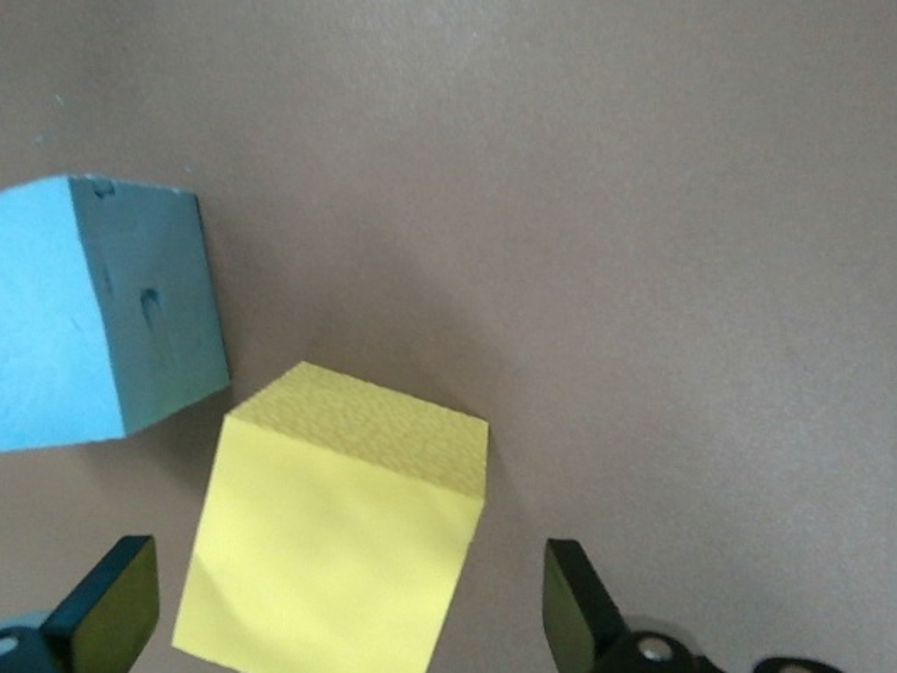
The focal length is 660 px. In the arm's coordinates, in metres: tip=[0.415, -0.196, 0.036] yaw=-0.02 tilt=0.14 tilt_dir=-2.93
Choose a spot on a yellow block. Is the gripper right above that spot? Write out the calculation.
Yellow block: at (336, 572)
Where the gripper would land: (350, 581)
Offset right in the picture ≈ 0.001 m
Offset up in the picture ≈ 0.013 m
Picture right, in the arm's axes = (cos(yaw), sin(yaw)) = (cos(-0.02), sin(-0.02)) = (1.000, -0.020)
Picture up, in the arm's axes = (-sin(yaw), cos(yaw)) = (0.020, 1.000)
Move = offset right × picture right + offset up × picture up = 0.001 × (1.000, -0.020) + 0.013 × (0.020, 1.000) = (0.001, 0.013) m
Target = tip + move = (0.415, -0.196) + (0.001, 0.013) = (0.416, -0.183) m
Length of the move = √(0.001² + 0.013²) = 0.013 m
Lined up (within 0.02 m)? 0.013 < 0.02, so yes
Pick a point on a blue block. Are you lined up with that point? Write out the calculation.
Blue block: at (39, 317)
Where the gripper would land: (350, 581)
Offset right in the picture ≈ -0.068 m
Offset up in the picture ≈ 0.069 m
Picture right, in the arm's axes = (cos(yaw), sin(yaw)) = (cos(-0.02), sin(-0.02)) = (1.000, -0.020)
Picture up, in the arm's axes = (-sin(yaw), cos(yaw)) = (0.020, 1.000)
Move = offset right × picture right + offset up × picture up = -0.068 × (1.000, -0.020) + 0.069 × (0.020, 1.000) = (-0.067, 0.070) m
Target = tip + move = (0.415, -0.196) + (-0.067, 0.070) = (0.348, -0.126) m
Length of the move = √((-0.067)² + 0.070²) = 0.097 m
Lined up (within 0.02 m)? 0.097 ≥ 0.02, so no
